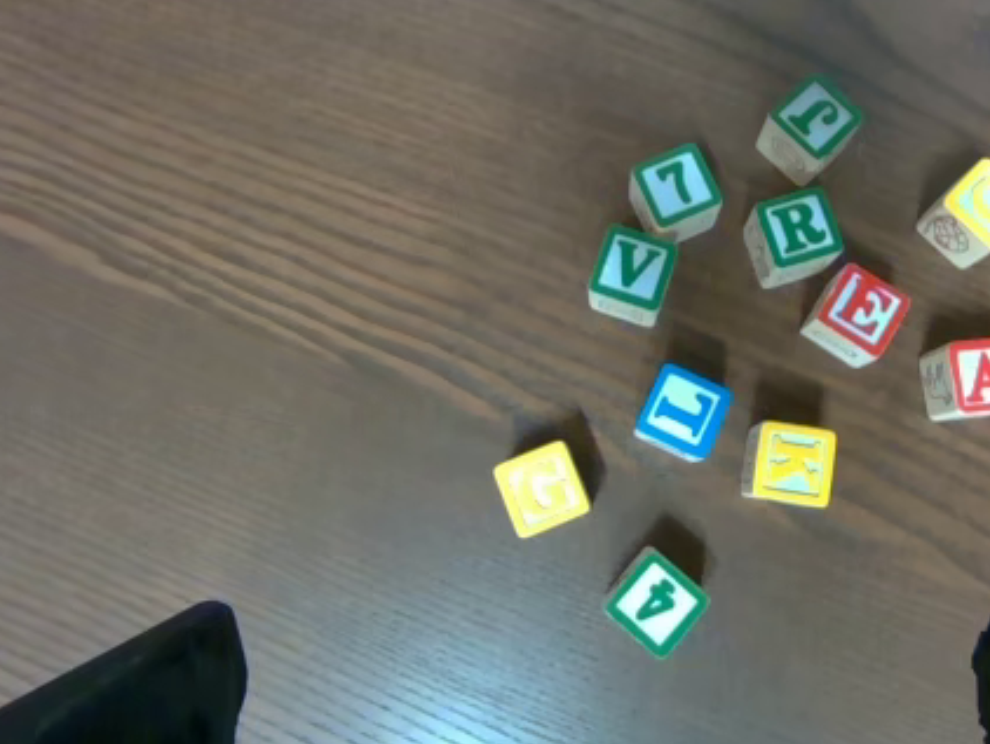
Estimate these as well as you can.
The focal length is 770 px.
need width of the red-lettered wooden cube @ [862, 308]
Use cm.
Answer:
Around 3.2 centimeters, I'd say.
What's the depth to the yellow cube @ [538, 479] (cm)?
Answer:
The camera is 29.8 centimeters from the yellow cube @ [538, 479].
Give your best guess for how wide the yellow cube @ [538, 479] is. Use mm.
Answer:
Roughly 31 millimeters.
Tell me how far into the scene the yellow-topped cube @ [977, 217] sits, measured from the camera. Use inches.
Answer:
Around 12.3 inches.
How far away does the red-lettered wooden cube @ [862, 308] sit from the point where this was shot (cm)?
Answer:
30.7 centimeters or so.
